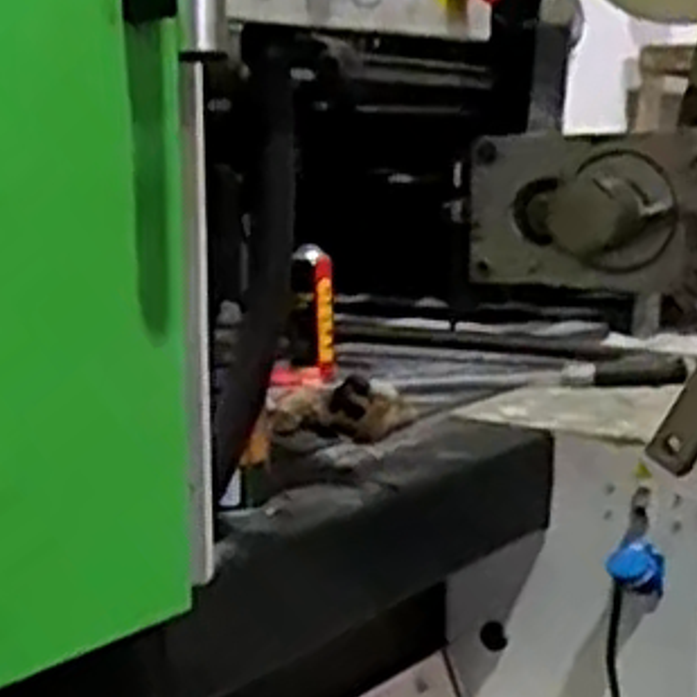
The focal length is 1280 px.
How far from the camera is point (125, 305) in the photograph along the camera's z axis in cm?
81.9

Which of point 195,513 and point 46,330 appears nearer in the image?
point 46,330

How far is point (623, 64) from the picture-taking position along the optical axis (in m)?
2.079

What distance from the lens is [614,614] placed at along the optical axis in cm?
143.5

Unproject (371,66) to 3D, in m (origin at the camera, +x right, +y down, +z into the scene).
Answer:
(0.029, -0.377, 1.728)

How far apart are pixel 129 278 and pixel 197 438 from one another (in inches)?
5.09

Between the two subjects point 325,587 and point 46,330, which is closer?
point 46,330

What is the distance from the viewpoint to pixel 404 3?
39.33 inches

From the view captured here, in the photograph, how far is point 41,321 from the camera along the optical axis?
0.742 metres

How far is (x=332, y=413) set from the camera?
56.11 inches

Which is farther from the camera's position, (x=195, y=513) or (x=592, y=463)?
(x=592, y=463)

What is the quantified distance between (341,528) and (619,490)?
0.456m

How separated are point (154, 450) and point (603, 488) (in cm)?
76.5

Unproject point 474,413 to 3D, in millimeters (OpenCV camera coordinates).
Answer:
(152, 79, 1556)

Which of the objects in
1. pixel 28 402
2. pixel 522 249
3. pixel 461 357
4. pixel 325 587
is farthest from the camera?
pixel 461 357

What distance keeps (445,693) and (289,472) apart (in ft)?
1.452

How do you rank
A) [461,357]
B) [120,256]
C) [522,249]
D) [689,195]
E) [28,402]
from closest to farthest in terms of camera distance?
[689,195] < [522,249] < [28,402] < [120,256] < [461,357]

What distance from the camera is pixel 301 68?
163.7 centimetres

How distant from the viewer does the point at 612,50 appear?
2.057m

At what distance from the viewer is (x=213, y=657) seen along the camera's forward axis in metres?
1.007

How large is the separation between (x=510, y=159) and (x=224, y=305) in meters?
0.551

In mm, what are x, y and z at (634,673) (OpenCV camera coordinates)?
(319, 364, 1446)

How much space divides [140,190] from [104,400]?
138 millimetres
